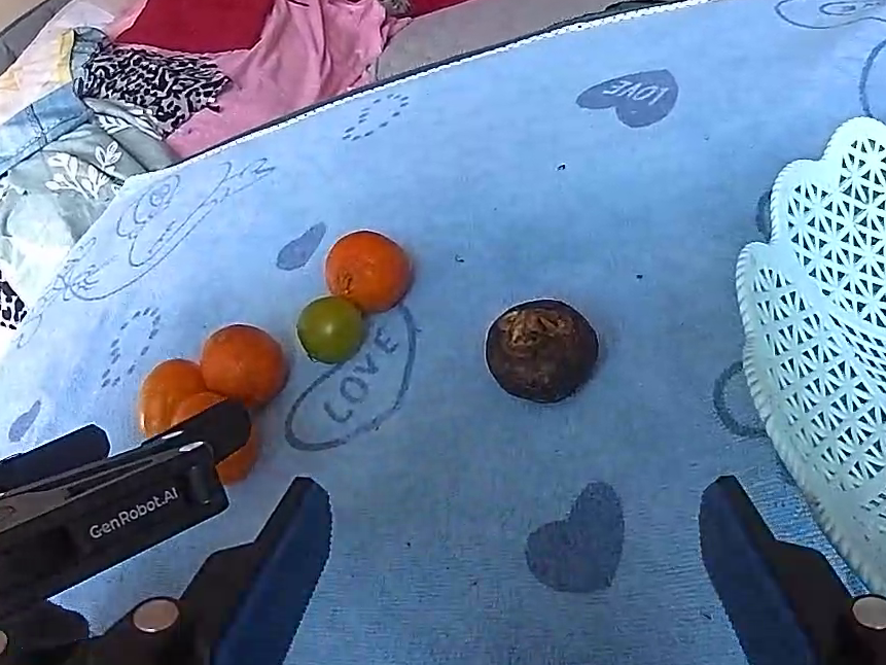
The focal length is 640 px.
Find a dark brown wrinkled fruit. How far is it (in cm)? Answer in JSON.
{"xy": [542, 345], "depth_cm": 22.0}
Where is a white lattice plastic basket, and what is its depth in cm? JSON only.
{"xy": [856, 359], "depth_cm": 17.1}
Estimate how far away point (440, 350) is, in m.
0.27
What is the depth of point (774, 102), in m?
0.30
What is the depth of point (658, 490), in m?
0.19
